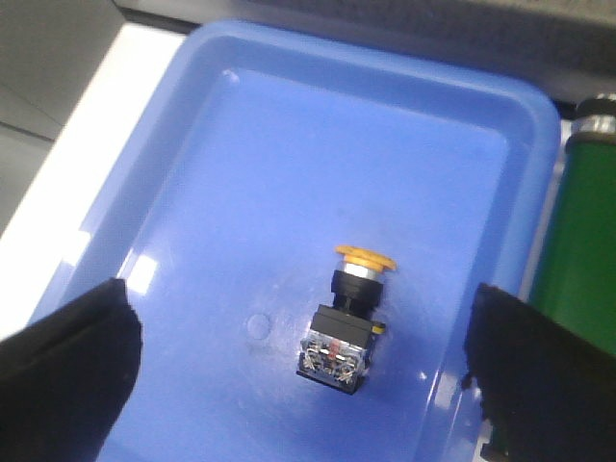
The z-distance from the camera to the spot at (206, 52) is 34.2 centimetres.
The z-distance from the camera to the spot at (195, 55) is 33.8 centimetres.
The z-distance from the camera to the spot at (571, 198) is 22.3 centimetres.
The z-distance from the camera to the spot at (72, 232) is 34.7 centimetres.
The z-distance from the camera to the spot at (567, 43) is 23.4 centimetres.
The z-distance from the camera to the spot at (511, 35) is 24.2 centimetres.
